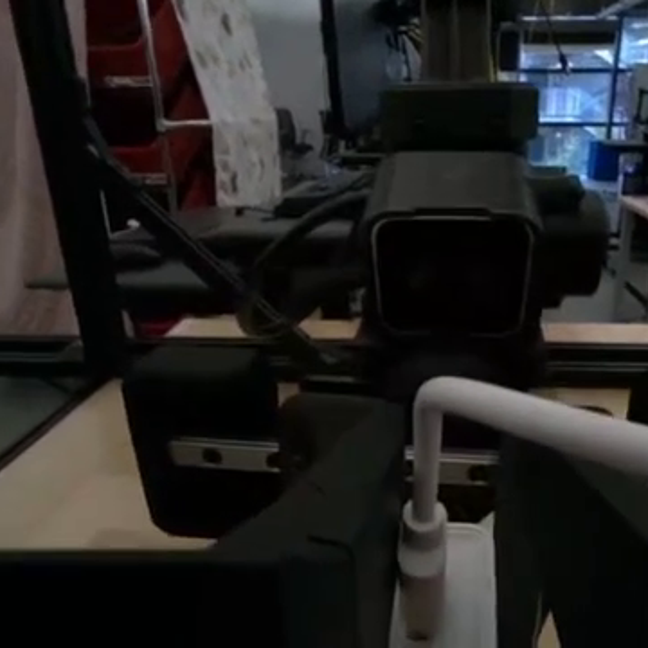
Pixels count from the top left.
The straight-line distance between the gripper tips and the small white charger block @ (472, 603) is 1.4 in.
